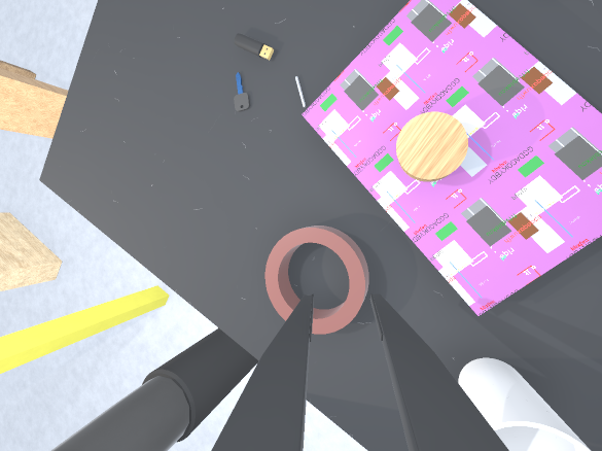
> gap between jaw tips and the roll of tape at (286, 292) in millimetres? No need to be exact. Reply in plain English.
Measured at the fingertips, my distance to the roll of tape at (286, 292) is 139 millimetres.
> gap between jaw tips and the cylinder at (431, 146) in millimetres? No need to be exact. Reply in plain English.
Measured at the fingertips, my distance to the cylinder at (431, 146) is 132 millimetres.
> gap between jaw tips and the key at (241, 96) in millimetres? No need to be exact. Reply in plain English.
Measured at the fingertips, my distance to the key at (241, 96) is 261 millimetres.
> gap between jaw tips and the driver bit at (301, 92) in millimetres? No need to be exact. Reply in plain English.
Measured at the fingertips, my distance to the driver bit at (301, 92) is 222 millimetres.
